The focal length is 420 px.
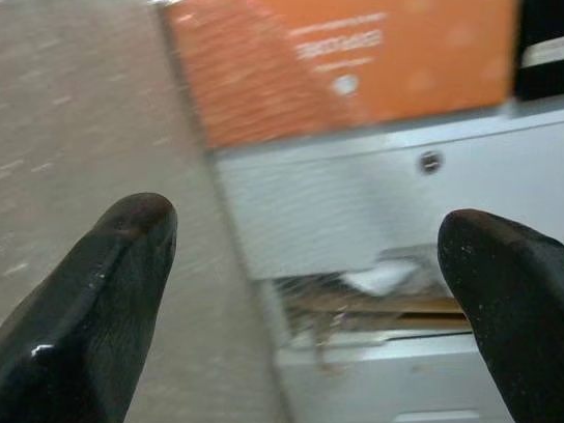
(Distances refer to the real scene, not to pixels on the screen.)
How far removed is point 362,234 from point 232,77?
0.202 meters

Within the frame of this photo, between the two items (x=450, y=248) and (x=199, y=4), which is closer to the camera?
(x=450, y=248)

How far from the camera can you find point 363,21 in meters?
0.322

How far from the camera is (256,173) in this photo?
393mm

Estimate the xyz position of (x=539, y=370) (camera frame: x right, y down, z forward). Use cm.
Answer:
(4.1, 2.6, 6.8)

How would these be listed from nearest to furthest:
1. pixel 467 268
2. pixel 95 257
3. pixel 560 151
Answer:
pixel 95 257 → pixel 467 268 → pixel 560 151

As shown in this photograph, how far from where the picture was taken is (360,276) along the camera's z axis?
464 mm

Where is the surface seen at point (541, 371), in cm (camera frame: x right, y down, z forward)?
(4.1, 2.6, 6.7)

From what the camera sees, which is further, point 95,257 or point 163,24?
point 163,24

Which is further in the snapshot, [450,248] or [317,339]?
[317,339]

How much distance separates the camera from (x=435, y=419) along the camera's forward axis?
1.954ft

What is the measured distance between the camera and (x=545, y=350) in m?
0.066

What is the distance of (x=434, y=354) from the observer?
1.716 ft

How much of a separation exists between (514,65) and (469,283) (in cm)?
31.9

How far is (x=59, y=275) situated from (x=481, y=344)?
80 millimetres

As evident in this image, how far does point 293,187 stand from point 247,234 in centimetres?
7.3

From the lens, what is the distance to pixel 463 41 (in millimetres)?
331

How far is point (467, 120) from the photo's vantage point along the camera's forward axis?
37.3 cm

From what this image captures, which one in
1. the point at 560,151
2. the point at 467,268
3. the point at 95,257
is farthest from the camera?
the point at 560,151

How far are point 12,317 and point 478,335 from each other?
0.085 meters

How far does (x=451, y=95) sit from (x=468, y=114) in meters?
0.028

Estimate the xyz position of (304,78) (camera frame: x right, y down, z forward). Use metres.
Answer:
(0.018, -0.110, 0.344)

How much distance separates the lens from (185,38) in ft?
1.074
